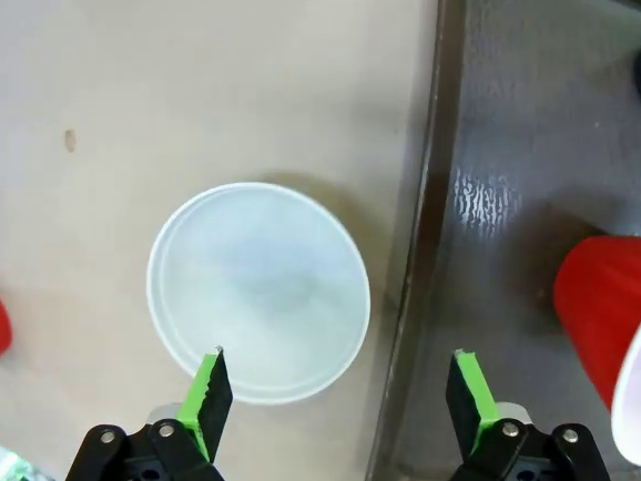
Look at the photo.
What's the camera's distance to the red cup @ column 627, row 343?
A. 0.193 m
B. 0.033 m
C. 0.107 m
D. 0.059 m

C

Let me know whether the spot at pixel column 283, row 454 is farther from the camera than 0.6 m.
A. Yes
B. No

B

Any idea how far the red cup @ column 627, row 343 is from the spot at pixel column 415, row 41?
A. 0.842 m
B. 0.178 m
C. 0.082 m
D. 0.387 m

B

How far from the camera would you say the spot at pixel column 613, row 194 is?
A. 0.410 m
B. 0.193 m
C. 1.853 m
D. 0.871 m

B

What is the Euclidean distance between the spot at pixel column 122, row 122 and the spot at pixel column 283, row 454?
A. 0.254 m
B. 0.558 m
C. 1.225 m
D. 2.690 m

A

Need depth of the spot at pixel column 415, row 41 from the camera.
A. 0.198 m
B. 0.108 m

A

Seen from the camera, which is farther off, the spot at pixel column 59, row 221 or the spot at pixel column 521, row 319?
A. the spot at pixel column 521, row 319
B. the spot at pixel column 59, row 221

B

